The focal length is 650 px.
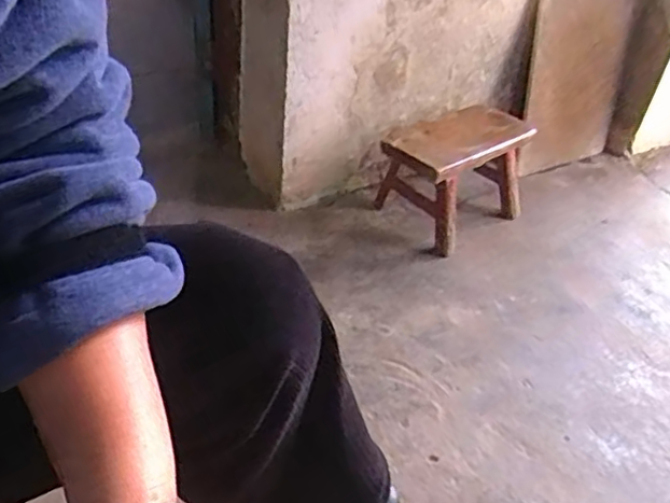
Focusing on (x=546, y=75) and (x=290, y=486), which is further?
(x=546, y=75)

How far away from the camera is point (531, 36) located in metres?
1.27

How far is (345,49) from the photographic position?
1105 mm

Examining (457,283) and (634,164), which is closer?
(457,283)

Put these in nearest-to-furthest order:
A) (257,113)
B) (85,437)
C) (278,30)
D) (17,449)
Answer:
(85,437), (17,449), (278,30), (257,113)

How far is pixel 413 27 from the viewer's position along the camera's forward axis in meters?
1.15

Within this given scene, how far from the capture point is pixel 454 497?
800mm

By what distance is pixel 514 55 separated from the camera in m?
1.29

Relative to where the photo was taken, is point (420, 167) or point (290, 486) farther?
point (420, 167)

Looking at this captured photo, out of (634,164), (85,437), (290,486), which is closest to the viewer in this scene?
(85,437)

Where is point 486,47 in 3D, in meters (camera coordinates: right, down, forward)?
(0.283, -0.378, 1.252)

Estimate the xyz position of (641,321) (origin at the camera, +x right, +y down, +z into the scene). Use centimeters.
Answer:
(51.3, 11.8, 109.3)

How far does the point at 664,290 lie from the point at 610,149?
19.57 inches

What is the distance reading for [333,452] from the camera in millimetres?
488

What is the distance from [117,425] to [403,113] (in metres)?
1.03

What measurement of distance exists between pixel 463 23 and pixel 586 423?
2.399 feet

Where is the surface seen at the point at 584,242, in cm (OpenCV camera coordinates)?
(47.5, -1.5, 125.3)

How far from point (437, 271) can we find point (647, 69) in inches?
27.68

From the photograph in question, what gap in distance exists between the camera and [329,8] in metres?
1.04

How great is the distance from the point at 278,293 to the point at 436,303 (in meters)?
0.73

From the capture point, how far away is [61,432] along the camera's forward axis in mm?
295

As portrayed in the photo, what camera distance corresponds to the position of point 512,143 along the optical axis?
121.2 centimetres

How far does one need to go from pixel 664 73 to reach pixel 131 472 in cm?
150.2
